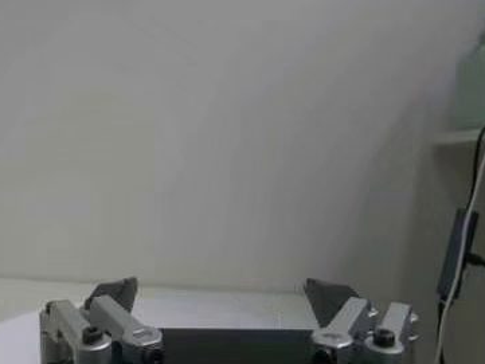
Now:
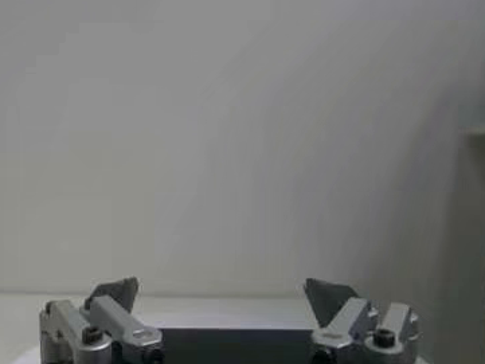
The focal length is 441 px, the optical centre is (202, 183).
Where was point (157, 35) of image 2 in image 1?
[137, 35]
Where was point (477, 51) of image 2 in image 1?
[443, 65]
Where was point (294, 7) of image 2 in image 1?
[270, 14]
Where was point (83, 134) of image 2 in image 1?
[62, 127]
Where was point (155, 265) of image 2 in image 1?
[125, 255]
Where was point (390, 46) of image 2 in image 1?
[360, 56]
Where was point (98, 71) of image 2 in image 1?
[79, 67]
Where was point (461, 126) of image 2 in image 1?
[425, 136]
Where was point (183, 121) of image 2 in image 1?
[158, 118]
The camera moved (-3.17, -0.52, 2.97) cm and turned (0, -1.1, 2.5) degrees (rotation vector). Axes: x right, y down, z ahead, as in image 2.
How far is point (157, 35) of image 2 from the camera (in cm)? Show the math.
Match in image 1: (137, 35)
Lens distortion: small
With the camera's turn undone = (137, 35) rotated by (0, 1.1, -2.5) degrees = (139, 38)
Shift in x = 139 - 157 = -18 px
Pixels from centre = 139 - 202 = -63 px
Depth = (focal length · move right - pixels from centre · move ahead) / shift = (441 · (-3.17) - (-63) · 2.97) / (-18) = (-1397.97 - (-187.11)) / (-18) = -1210.86 / (-18) = 67.3 cm
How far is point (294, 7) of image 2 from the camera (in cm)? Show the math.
Match in image 1: (270, 14)
Lens distortion: small
With the camera's turn undone = (270, 14) rotated by (0, 1.1, -2.5) degrees = (271, 10)
Shift in x = 271 - 294 = -23 px
Pixels from centre = 271 - 202 = 69 px
Depth = (focal length · move right - pixels from centre · move ahead) / shift = (441 · (-3.17) - 69 · 2.97) / (-23) = (-1397.97 - 204.93) / (-23) = -1602.9 / (-23) = 69.7 cm
